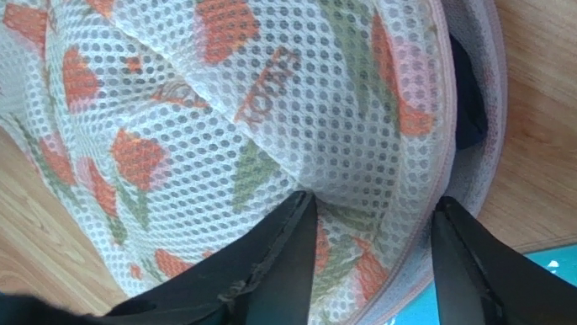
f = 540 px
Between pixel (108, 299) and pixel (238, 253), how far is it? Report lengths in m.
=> About 0.224 metres.
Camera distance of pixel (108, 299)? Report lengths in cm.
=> Its depth is about 30.4 centimetres.
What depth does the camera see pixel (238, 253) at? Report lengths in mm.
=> 103 millimetres from the camera.
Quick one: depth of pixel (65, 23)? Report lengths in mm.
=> Pixel (65, 23) sits about 170 millimetres away.
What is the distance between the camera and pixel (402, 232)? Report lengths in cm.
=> Pixel (402, 232) sits about 14.1 centimetres away.
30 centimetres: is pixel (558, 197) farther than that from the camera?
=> No
